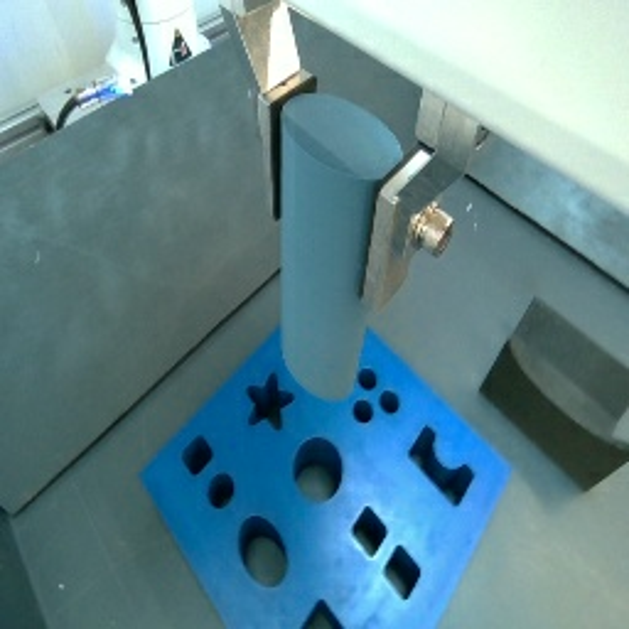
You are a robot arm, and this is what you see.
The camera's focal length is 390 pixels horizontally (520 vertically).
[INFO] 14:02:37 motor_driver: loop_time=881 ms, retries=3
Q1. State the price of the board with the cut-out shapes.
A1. Can't tell from the photo.

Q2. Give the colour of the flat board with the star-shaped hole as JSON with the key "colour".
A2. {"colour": "blue"}

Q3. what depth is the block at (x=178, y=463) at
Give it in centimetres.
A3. approximately 33.2 centimeters

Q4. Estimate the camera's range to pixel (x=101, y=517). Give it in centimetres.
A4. approximately 35.9 centimeters

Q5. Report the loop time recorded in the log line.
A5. The recorded loop time is 881 ms.

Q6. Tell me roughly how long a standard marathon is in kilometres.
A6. About 42.2 km

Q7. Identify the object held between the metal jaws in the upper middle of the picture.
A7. It is a solid cylinder.

